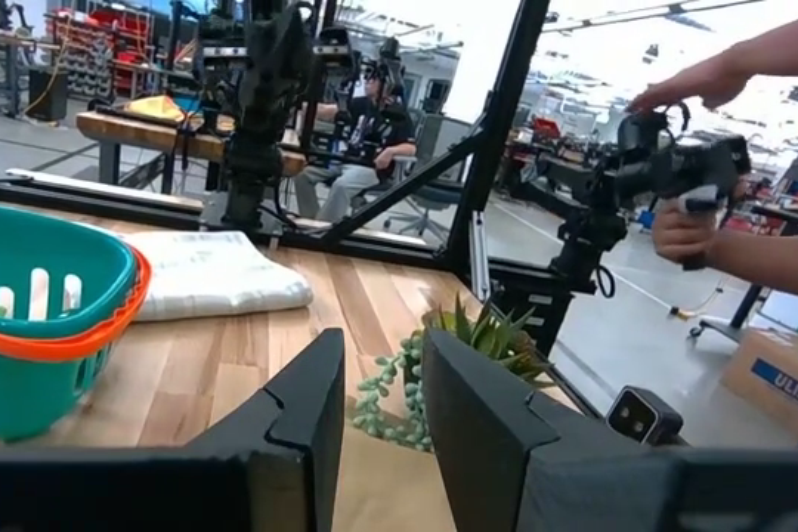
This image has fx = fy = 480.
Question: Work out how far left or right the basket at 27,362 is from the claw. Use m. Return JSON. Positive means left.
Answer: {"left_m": 0.190}

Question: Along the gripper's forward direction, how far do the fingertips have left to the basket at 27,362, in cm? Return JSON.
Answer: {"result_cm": 13.5}

